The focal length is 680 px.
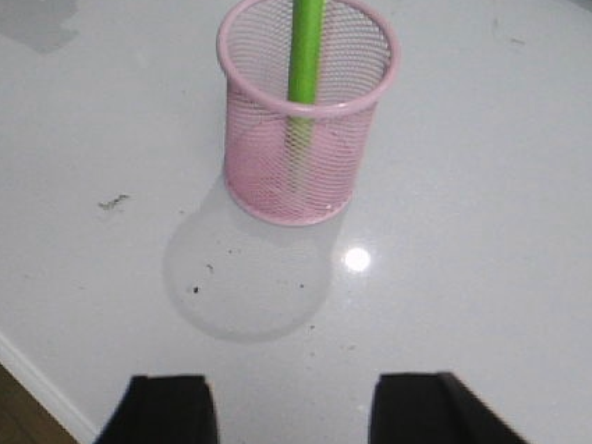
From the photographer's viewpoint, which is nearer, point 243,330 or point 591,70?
point 243,330

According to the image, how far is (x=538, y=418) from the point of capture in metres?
0.34

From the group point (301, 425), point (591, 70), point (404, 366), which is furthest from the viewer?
point (591, 70)

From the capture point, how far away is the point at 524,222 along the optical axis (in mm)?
414

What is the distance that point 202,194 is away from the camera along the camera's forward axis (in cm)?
40.2

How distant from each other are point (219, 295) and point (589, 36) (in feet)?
1.14

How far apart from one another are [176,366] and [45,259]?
9.6cm

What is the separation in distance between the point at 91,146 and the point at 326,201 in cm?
14.8

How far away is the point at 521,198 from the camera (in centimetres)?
42.3

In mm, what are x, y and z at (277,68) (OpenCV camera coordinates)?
(-10, -87, 394)

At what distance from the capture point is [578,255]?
1.324ft

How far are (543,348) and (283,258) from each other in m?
0.15

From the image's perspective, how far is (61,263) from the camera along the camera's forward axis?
0.37 metres

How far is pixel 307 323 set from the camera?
1.184ft

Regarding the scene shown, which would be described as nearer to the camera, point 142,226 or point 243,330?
point 243,330

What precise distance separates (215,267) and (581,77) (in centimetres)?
29.8

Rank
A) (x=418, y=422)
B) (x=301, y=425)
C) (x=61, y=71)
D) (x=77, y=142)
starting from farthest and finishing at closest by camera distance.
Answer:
(x=61, y=71)
(x=77, y=142)
(x=301, y=425)
(x=418, y=422)

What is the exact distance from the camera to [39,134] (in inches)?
16.40

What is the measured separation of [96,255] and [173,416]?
286 millimetres

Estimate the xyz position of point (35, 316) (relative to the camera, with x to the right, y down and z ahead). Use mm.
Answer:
(-133, 48, 348)

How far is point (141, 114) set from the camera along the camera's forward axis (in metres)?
0.43

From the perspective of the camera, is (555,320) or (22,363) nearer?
(22,363)

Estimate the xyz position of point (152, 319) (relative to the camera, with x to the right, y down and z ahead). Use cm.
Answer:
(-7.5, 5.1, 35.3)
